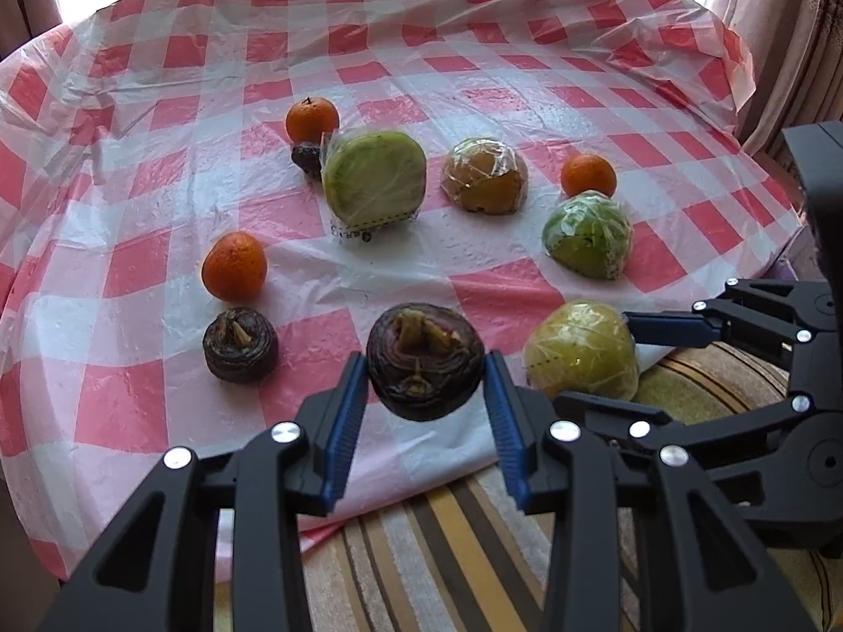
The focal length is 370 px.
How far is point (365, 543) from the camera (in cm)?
12.6
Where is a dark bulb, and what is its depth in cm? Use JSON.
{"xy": [426, 368], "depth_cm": 11.1}
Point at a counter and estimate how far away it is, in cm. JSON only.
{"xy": [126, 210], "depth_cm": 23.9}
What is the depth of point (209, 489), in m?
0.061
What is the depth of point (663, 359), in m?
0.188
